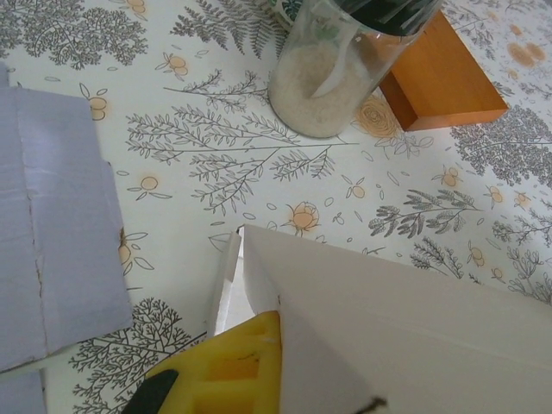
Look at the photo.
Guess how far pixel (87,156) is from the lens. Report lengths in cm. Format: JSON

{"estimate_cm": 17.4}

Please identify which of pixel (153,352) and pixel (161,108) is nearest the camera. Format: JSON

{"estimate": "pixel (153,352)"}

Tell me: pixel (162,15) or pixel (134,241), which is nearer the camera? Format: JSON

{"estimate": "pixel (134,241)"}

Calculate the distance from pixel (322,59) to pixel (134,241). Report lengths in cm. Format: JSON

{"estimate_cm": 13.7}

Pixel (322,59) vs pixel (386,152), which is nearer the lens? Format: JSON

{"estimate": "pixel (322,59)"}

